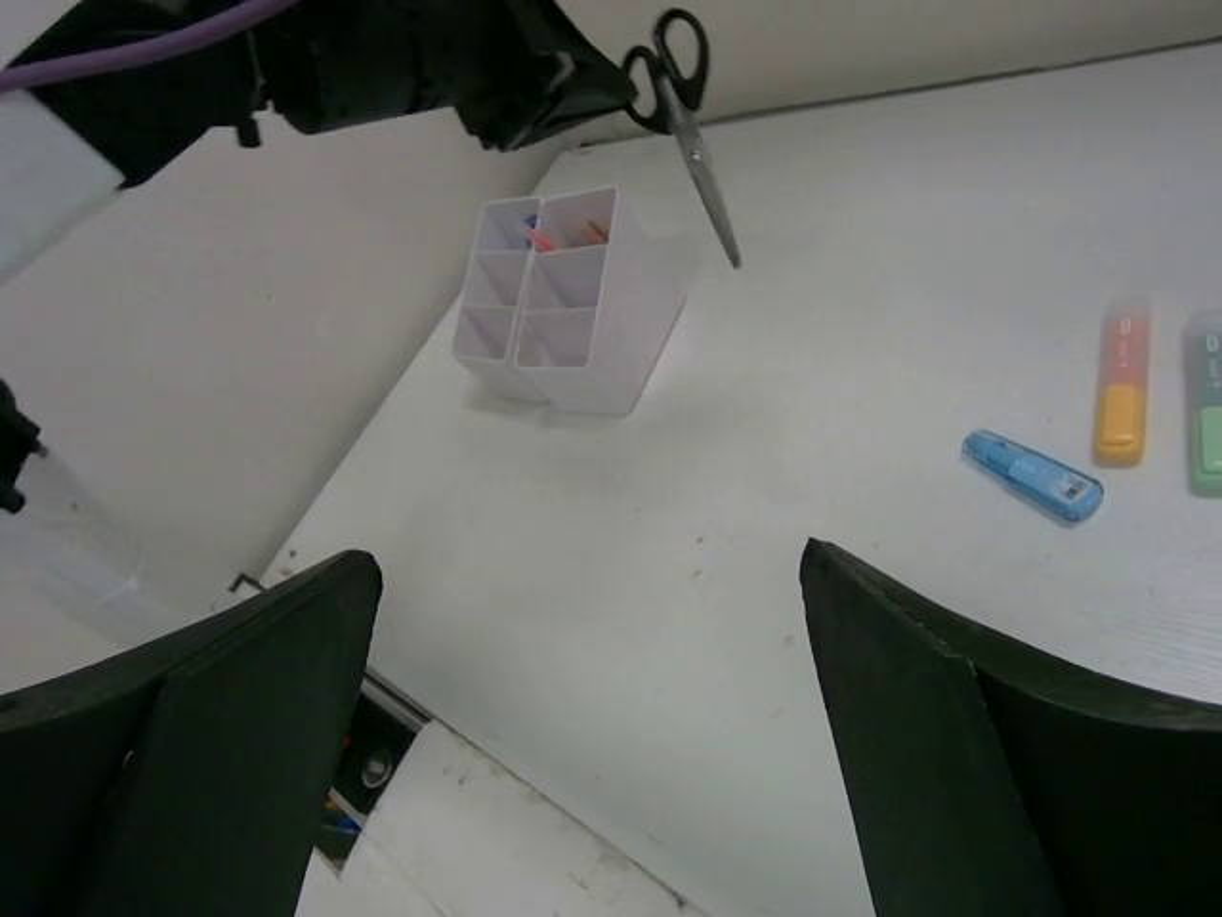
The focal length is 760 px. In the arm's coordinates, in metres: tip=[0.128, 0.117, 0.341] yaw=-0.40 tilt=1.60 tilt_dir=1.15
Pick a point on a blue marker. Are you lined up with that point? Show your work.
Blue marker: at (1058, 488)
Where the gripper would land, going straight down: (960, 888)
Error right in the image ≈ 0.114 m
Error up in the image ≈ 0.184 m
Image right, in the arm's axes = (cos(yaw), sin(yaw)) = (cos(-0.40), sin(-0.40)) = (0.921, -0.389)
Image up, in the arm's axes = (-sin(yaw), cos(yaw)) = (0.389, 0.921)
Move = error right · image right + error up · image up = 0.114 · (0.921, -0.389) + 0.184 · (0.389, 0.921) = (0.177, 0.125) m
New position = tip + move = (0.128, 0.117) + (0.177, 0.125) = (0.305, 0.242) m
Distance to move = √(0.177² + 0.125²) = 0.217 m
Lined up (within 0.02 m)? 0.217 ≥ 0.02, so no
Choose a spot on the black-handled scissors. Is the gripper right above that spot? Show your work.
Black-handled scissors: at (676, 90)
Where the gripper would land, going straight down: (960, 888)
Error right in the image ≈ 0.010 m (as if seen from straight overhead; perspective puts the point's pixel left of the landing spot)
Error up in the image ≈ 0.352 m
Image right, in the arm's axes = (cos(yaw), sin(yaw)) = (cos(-0.40), sin(-0.40)) = (0.921, -0.389)
Image up, in the arm's axes = (-sin(yaw), cos(yaw)) = (0.389, 0.921)
Move = error right · image right + error up · image up = 0.010 · (0.921, -0.389) + 0.352 · (0.389, 0.921) = (0.146, 0.320) m
New position = tip + move = (0.128, 0.117) + (0.146, 0.320) = (0.274, 0.437) m
Distance to move = √(0.146² + 0.320²) = 0.352 m
Lined up (within 0.02 m)? 0.352 ≥ 0.02, so no
